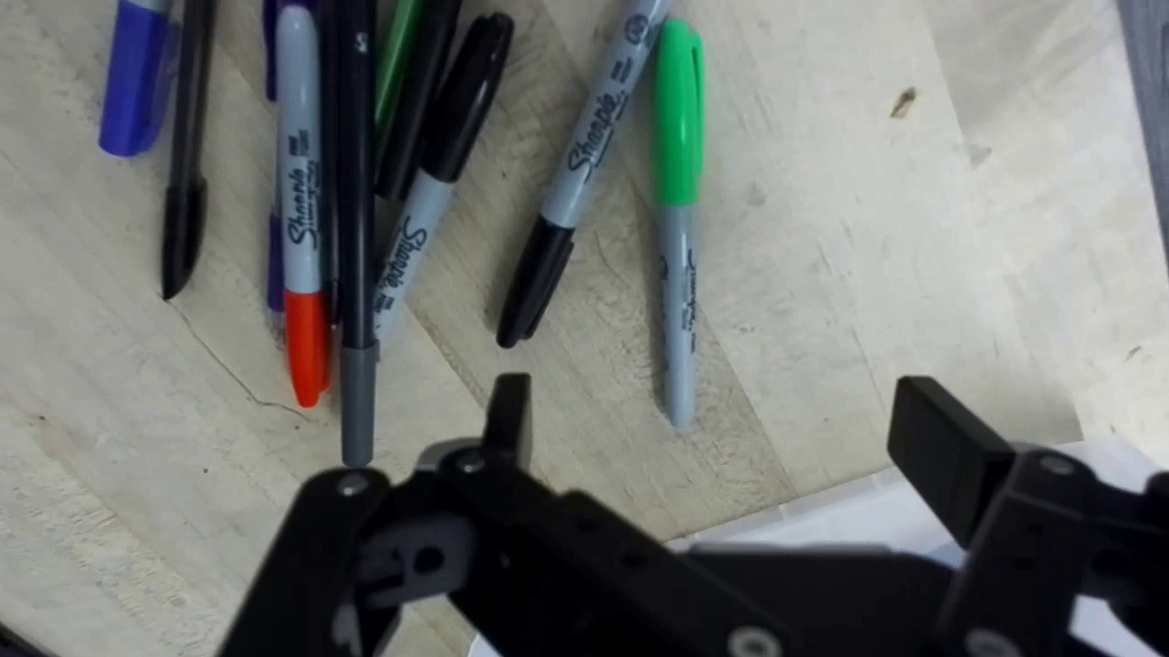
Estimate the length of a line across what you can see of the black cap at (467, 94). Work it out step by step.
Physical span ≈ 1.5 cm
Edges: (443, 84), (489, 104)
Apparent span = sqrt((489 - 443)^2 + (104 - 84)^2) = 50 px
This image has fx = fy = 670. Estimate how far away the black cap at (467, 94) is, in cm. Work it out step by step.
Distance from the camera = focal length * physical span / apparent span = 670 * 1.5 / 50 = 20.1 cm
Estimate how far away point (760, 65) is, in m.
0.193
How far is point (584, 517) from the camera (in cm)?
9.3
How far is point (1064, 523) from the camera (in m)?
0.094
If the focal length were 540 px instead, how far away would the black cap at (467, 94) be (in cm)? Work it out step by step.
Distance from the camera = focal length * physical span / apparent span = 540 * 1.5 / 50 = 16.2 cm
